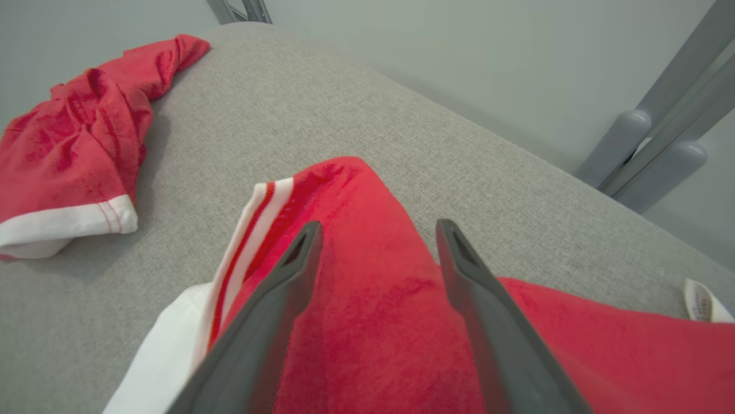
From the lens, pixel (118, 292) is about 163 millimeters away.
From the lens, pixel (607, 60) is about 339 millimeters away.
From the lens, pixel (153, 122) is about 249 millimeters away.
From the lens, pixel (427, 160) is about 193 millimeters away.
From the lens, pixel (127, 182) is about 186 millimeters away.
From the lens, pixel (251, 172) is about 199 millimeters away.
